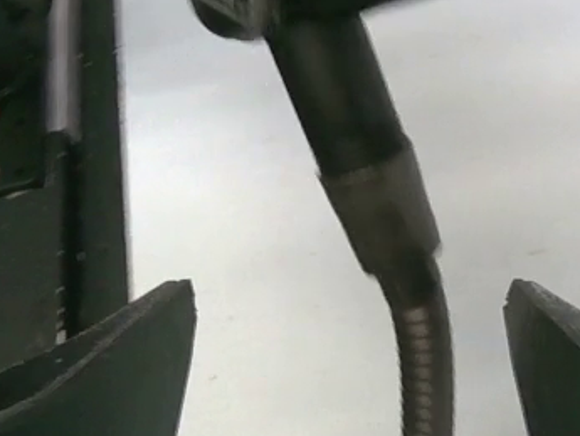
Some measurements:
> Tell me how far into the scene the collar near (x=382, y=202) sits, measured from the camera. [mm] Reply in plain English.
It's about 145 mm away.
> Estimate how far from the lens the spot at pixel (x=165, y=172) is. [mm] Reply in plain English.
Estimated at 439 mm.
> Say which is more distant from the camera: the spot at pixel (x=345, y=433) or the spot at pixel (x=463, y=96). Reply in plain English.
The spot at pixel (x=463, y=96), it's more distant.
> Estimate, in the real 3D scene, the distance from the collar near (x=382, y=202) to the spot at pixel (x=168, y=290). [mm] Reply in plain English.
49 mm
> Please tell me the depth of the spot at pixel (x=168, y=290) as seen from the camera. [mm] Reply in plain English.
It's about 138 mm away.
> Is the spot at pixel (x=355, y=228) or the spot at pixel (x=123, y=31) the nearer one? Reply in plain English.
Pretty sure it's the spot at pixel (x=355, y=228).
